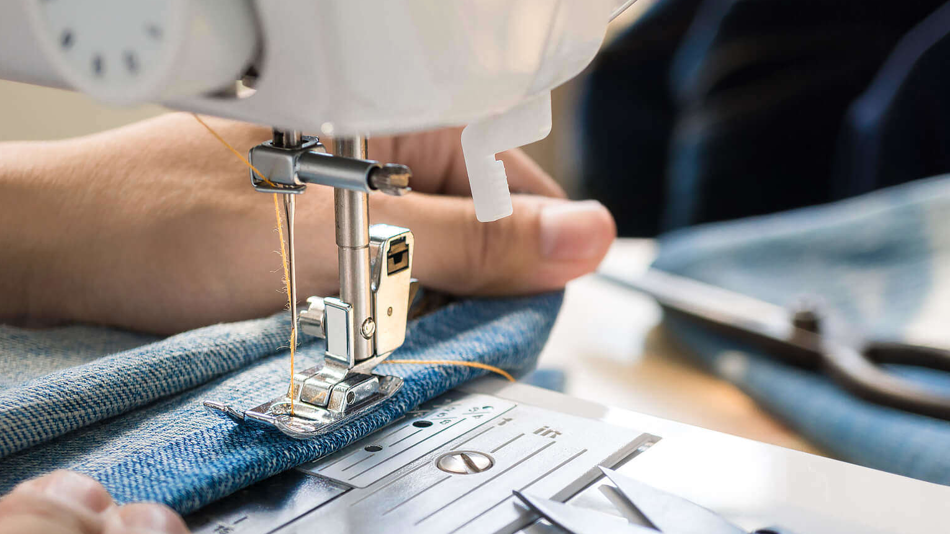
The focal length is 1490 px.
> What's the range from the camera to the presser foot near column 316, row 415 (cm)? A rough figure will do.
Roughly 25 centimeters.
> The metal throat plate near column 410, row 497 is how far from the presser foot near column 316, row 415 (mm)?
Roughly 25 millimeters.
